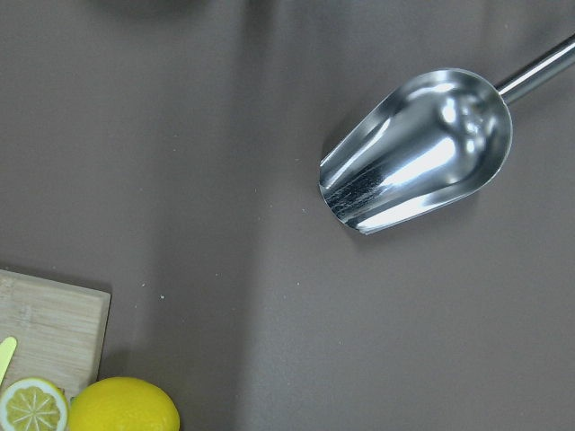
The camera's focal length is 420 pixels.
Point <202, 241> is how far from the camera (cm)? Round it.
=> Approx. 36 centimetres.
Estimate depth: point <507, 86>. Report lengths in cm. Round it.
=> Approx. 30 centimetres.
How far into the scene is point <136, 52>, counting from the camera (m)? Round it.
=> Approx. 0.35 metres.
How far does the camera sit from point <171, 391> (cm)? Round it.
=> Approx. 36 centimetres.
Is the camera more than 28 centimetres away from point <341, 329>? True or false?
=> True.
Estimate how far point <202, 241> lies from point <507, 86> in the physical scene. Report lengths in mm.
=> Approx. 265 millimetres.
